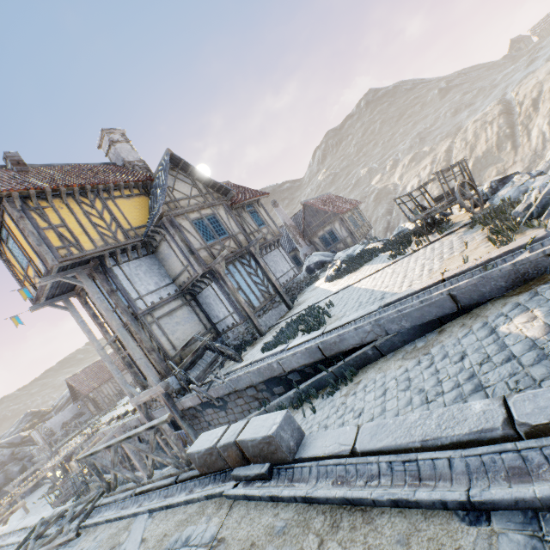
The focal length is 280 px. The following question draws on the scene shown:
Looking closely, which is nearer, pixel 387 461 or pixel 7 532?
pixel 387 461

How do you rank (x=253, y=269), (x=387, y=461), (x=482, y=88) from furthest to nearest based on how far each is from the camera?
(x=482, y=88), (x=253, y=269), (x=387, y=461)

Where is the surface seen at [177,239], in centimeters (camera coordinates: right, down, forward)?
(-441, -161, 1243)

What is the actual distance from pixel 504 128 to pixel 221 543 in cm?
5760

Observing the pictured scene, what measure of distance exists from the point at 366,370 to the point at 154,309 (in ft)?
32.2

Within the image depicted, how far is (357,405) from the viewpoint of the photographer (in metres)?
5.32

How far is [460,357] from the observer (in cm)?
416

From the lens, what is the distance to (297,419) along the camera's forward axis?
6918mm

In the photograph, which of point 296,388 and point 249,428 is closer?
point 249,428

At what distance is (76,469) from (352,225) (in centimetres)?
3299

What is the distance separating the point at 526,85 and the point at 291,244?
49.2m

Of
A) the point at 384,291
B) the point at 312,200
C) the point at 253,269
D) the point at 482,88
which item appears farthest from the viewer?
the point at 482,88

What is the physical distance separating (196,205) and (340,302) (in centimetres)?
887

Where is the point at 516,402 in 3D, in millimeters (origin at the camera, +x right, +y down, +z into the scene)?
(1931, 1022, 2203)

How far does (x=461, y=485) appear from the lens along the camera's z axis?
6.66ft

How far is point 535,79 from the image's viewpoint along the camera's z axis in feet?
140

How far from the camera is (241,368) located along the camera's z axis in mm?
9258

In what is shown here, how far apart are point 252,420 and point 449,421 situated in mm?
2505

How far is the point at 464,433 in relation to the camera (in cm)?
224

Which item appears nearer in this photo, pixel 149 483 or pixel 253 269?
pixel 149 483

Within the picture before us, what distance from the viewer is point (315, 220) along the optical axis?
25.9 meters

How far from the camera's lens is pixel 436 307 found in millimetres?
5152

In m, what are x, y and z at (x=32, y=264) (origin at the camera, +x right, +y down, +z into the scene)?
(-9.58, -0.42, 10.85)
